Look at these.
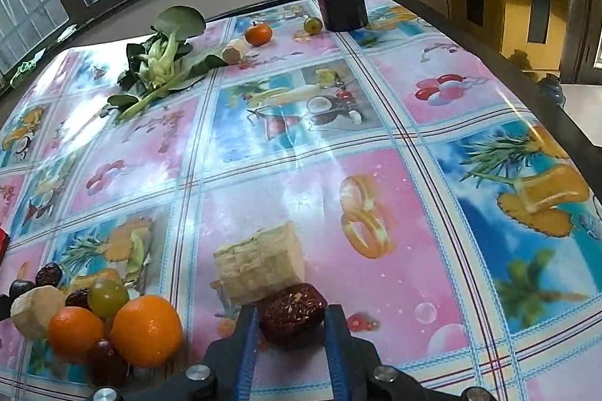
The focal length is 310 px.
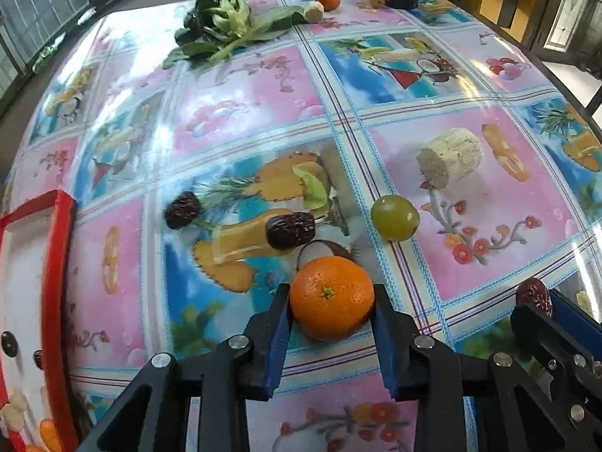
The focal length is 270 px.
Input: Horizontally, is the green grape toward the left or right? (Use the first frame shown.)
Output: left
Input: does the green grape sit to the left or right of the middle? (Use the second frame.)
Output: right
